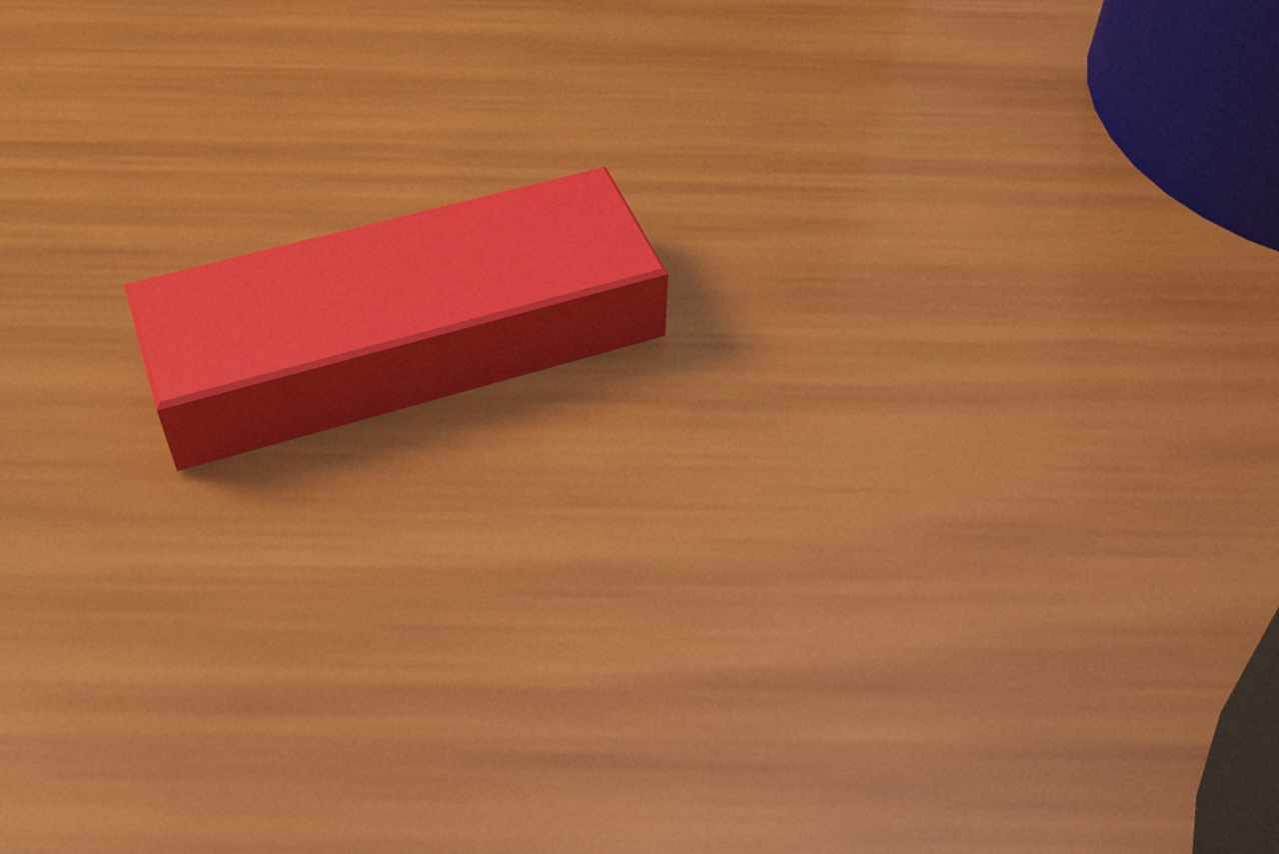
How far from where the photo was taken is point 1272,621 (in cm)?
19.9

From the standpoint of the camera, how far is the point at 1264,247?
0.283 metres

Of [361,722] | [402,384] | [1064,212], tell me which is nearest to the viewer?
[361,722]

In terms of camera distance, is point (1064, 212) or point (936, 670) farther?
point (1064, 212)

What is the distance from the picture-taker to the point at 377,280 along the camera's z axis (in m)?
0.249

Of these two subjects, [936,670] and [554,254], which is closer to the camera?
[936,670]

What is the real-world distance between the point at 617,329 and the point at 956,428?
0.192ft

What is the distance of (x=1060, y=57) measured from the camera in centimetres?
31.9

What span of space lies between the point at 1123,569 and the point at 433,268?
119 millimetres

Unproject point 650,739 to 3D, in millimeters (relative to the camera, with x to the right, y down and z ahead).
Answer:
(2, 44, 214)

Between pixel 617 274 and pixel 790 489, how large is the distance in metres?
0.045

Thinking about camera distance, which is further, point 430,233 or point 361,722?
point 430,233

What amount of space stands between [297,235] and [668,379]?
7.5 centimetres

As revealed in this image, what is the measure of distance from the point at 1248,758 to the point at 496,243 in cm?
13.9

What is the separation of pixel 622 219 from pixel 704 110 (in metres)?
0.056

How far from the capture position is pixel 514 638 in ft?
0.737

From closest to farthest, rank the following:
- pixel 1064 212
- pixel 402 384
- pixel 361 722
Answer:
pixel 361 722, pixel 402 384, pixel 1064 212

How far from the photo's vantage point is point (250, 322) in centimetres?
24.2

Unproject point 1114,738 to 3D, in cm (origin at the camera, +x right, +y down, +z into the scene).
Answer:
(6.7, 4.4, 21.6)

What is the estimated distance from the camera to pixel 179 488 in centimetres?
24.1

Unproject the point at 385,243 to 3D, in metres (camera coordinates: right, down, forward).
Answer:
(-0.042, -0.030, 0.254)

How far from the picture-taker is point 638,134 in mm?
300

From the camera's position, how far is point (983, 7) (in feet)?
1.081
